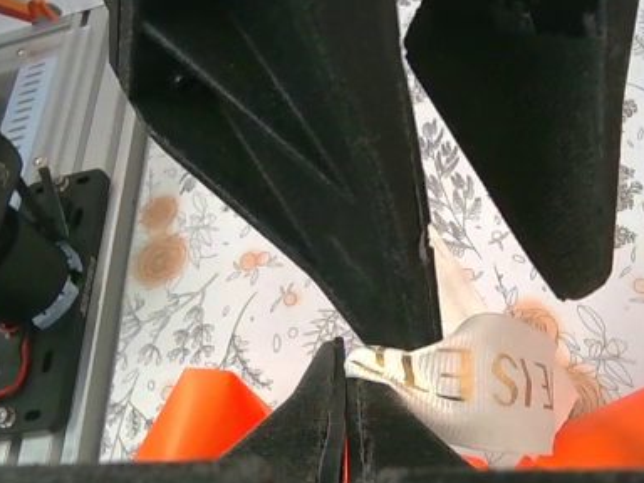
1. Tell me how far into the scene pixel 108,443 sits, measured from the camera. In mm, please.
380
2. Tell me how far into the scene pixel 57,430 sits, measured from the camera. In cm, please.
39.4
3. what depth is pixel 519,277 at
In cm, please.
35.7
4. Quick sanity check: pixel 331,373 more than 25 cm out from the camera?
no
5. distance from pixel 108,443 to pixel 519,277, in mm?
252
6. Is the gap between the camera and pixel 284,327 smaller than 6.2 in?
no
